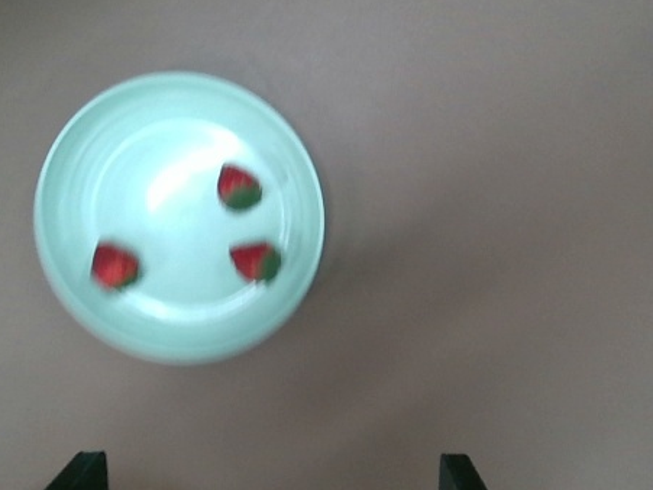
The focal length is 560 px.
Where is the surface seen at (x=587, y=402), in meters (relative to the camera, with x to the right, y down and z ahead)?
(0.209, 0.126, 0.453)

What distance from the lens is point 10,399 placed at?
418 mm

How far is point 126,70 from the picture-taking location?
0.39 meters

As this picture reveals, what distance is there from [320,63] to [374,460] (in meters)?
0.31

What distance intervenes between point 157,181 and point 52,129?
0.08 metres

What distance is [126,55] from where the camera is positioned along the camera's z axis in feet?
1.27

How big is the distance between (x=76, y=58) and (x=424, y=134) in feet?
0.83

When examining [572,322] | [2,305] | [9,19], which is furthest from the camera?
[572,322]

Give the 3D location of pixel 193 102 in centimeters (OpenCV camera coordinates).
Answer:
(-9.2, -9.9, 38.7)

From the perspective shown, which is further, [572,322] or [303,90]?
[572,322]

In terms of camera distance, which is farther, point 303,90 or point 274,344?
point 274,344

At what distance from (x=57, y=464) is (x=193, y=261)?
19.7 cm

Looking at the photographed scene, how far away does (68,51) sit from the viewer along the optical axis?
15.14 inches

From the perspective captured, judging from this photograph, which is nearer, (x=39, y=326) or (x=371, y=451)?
(x=39, y=326)

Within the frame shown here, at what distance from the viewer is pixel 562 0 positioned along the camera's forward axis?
404 mm

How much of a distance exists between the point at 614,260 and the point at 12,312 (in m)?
0.46

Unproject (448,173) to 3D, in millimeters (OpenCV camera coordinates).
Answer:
(89, -53, 417)

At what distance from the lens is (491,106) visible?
41.2cm

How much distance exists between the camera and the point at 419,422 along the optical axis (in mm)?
445

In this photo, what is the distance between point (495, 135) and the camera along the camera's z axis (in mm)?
416

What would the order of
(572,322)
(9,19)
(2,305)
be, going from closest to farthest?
(9,19) → (2,305) → (572,322)

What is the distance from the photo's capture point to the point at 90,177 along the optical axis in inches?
15.36

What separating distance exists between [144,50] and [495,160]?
0.26m
